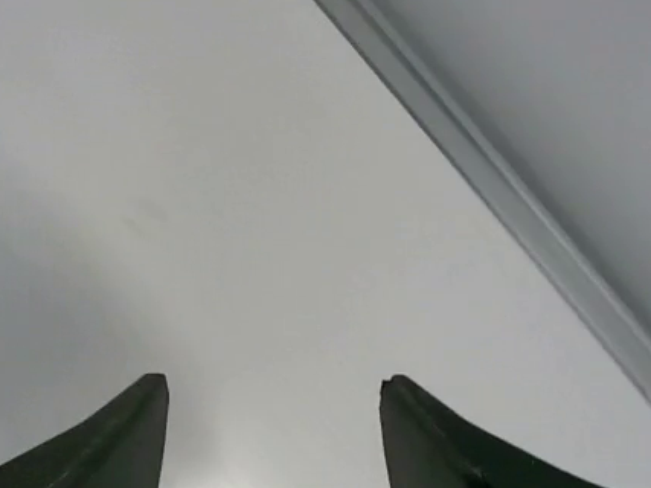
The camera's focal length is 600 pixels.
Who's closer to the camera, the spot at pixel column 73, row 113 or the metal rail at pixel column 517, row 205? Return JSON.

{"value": "spot at pixel column 73, row 113"}

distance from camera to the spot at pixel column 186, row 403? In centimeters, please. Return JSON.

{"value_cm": 37.8}

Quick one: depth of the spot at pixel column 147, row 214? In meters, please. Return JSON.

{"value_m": 0.409}

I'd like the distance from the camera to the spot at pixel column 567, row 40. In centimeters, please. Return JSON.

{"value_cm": 44.9}

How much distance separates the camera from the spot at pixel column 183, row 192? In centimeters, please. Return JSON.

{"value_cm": 42.1}

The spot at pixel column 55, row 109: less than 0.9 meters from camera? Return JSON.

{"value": true}

